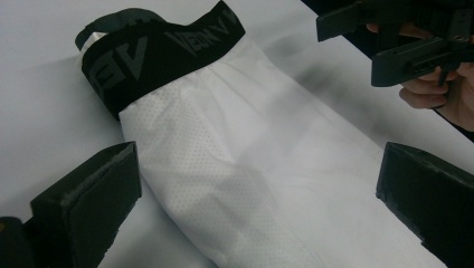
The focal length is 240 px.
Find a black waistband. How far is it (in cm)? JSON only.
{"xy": [152, 53], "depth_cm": 13.5}
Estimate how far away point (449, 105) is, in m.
0.239
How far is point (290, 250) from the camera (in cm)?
14.2
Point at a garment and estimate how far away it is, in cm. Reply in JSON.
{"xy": [199, 106], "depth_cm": 15.3}
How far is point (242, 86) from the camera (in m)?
0.215
